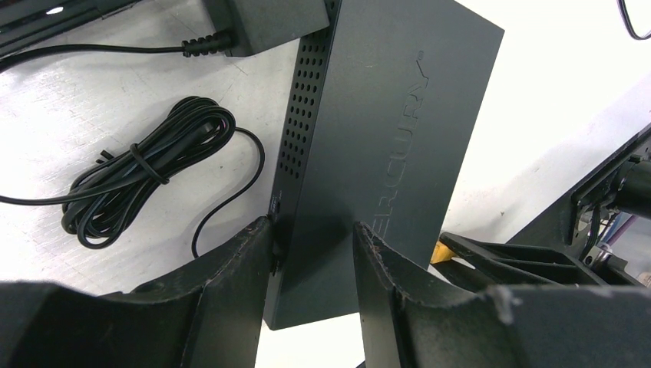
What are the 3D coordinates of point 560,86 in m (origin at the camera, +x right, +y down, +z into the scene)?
(0.186, -0.080, 0.258)

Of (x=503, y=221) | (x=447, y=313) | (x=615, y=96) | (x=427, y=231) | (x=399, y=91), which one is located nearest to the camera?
(x=447, y=313)

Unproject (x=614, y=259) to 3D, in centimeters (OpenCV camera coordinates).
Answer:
(18.1, 4.5, 20.5)

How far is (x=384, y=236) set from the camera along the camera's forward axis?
16.9cm

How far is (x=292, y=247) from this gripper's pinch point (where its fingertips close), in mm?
14

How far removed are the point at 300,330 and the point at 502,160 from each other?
0.190 metres

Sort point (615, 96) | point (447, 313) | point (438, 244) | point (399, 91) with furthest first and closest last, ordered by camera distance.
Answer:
point (615, 96) > point (438, 244) > point (399, 91) > point (447, 313)

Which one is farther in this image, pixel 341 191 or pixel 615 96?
pixel 615 96

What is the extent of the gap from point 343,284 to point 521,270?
113 millimetres

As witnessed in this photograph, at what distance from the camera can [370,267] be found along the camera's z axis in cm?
9.3

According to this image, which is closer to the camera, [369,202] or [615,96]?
[369,202]

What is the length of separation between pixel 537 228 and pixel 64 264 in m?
0.368

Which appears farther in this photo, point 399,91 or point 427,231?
point 427,231

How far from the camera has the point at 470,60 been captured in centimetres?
15.7

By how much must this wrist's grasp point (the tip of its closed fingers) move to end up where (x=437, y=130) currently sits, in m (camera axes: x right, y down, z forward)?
(0.060, -0.045, 0.012)

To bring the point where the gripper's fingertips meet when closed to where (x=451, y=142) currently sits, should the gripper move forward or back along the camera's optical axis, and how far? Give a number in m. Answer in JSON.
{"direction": "forward", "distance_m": 0.021}

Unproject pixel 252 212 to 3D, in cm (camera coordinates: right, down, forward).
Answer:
(-3.3, 1.1, 15.3)

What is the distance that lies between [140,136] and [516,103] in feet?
0.779

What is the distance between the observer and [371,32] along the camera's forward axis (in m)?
0.125

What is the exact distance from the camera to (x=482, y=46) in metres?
0.159

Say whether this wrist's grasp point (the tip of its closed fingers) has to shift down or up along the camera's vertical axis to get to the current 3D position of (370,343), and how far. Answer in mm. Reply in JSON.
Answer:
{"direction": "down", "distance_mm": 26}

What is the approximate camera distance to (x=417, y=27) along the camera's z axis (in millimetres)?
135

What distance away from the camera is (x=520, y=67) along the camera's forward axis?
223 millimetres

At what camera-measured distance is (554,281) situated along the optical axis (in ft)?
0.623

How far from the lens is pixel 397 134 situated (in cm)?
14.9

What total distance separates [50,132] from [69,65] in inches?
0.87

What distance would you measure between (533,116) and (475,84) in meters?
0.123
